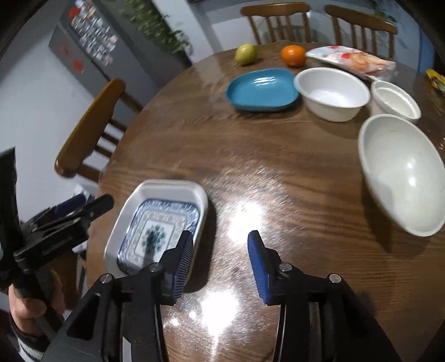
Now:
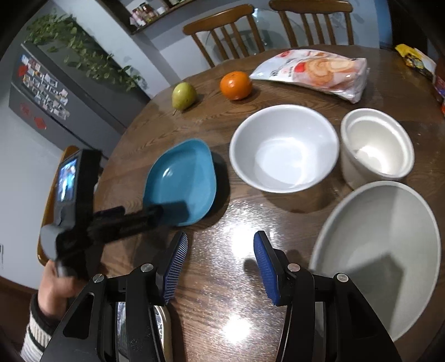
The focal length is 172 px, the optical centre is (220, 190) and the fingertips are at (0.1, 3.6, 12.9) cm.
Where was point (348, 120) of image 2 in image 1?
[376, 84]
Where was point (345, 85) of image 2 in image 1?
[376, 73]
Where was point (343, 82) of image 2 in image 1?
[375, 70]
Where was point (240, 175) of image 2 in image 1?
[303, 93]
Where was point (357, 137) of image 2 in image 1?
[383, 99]
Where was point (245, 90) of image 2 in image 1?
[301, 61]
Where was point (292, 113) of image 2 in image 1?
[339, 75]
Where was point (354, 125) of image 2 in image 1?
[381, 89]
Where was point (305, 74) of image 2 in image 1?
[349, 60]
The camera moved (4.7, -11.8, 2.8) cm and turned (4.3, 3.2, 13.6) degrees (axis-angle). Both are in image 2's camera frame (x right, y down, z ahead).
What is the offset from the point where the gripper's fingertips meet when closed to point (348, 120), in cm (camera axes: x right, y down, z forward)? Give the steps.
Match in image 1: (376, 84)
Lens distortion: too large to triangulate
Depth ~ 12.4 cm
Right of the camera ~ 12.5 cm
Down from the camera ~ -6.9 cm
From the fingertips = (right, down, depth) - fingertips = (12.5, -6.9, 12.4) - (0.1, 3.6, 12.9) = (12.4, -10.5, -0.5) cm
Between the fingers? no
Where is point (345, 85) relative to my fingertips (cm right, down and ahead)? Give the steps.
Match in image 1: (376, 73)
Lens distortion: too large to triangulate
Depth ~ 16.0 cm
Right of the camera ~ 17.5 cm
Down from the camera ~ -14.9 cm
From the fingertips = (right, down, depth) - fingertips = (17.5, -14.9, 16.0) - (0.1, 3.6, 12.9) = (17.4, -18.5, 3.1) cm
Between the fingers? no
